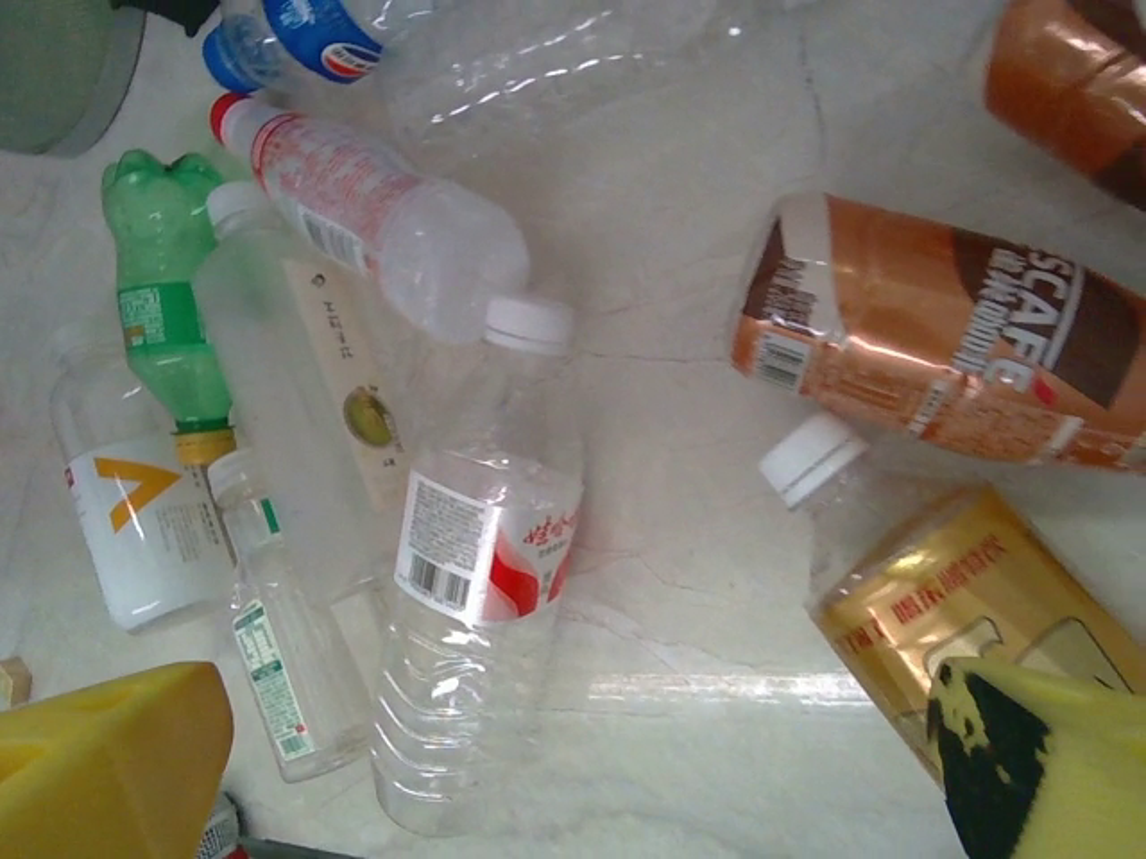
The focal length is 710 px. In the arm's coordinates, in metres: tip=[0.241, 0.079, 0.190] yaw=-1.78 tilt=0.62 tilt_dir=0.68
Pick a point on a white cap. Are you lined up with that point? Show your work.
White cap: at (821, 448)
Spot straight below the gripper: (796, 511)
Offset right in the image ≈ 0.006 m
Offset up in the image ≈ 0.020 m
Image right, in the arm's axes = (cos(yaw), sin(yaw)) = (cos(-1.78), sin(-1.78)) = (-0.208, -0.978)
Image up, in the arm's axes = (-sin(yaw), cos(yaw)) = (0.978, -0.208)
Move = offset right * image right + offset up * image up = 0.006 * (-0.208, -0.978) + 0.020 * (0.978, -0.208) = (0.018, -0.010) m
New position = tip + move = (0.241, 0.079) + (0.018, -0.010) = (0.259, 0.069) m
Length of the move = sqrt(0.018^2 + (-0.010)^2) = 0.021 m
Lined up (within 0.02 m)? 0.021 >= 0.02, so no
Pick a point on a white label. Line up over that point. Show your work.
White label: at (260, 652)
Spot straight below the gripper: (796, 511)
Offset right in the image ≈ -0.240 m
Offset up in the image ≈ -0.086 m
Image right, in the arm's axes = (cos(yaw), sin(yaw)) = (cos(-1.78), sin(-1.78)) = (-0.208, -0.978)
Image up, in the arm's axes = (-sin(yaw), cos(yaw)) = (0.978, -0.208)
Move = offset right * image right + offset up * image up = -0.240 * (-0.208, -0.978) + (-0.086) * (0.978, -0.208) = (-0.034, 0.253) m
New position = tip + move = (0.241, 0.079) + (-0.034, 0.253) = (0.207, 0.332) m
Length of the move = sqrt((-0.034)^2 + 0.253^2) = 0.255 m
Lined up already (within 0.02 m)? 0.255 >= 0.02, so no
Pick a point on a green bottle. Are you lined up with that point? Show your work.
Green bottle: at (153, 201)
Spot straight below the gripper: (796, 511)
Offset right in the image ≈ -0.310 m
Offset up in the image ≈ 0.130 m
Image right, in the arm's axes = (cos(yaw), sin(yaw)) = (cos(-1.78), sin(-1.78)) = (-0.208, -0.978)
Image up, in the arm's axes = (-sin(yaw), cos(yaw)) = (0.978, -0.208)
Move = offset right * image right + offset up * image up = -0.310 * (-0.208, -0.978) + 0.130 * (0.978, -0.208) = (0.192, 0.276) m
New position = tip + move = (0.241, 0.079) + (0.192, 0.276) = (0.433, 0.355) m
Length of the move = sqrt(0.192^2 + 0.276^2) = 0.336 m
Lined up (within 0.02 m)? 0.336 >= 0.02, so no
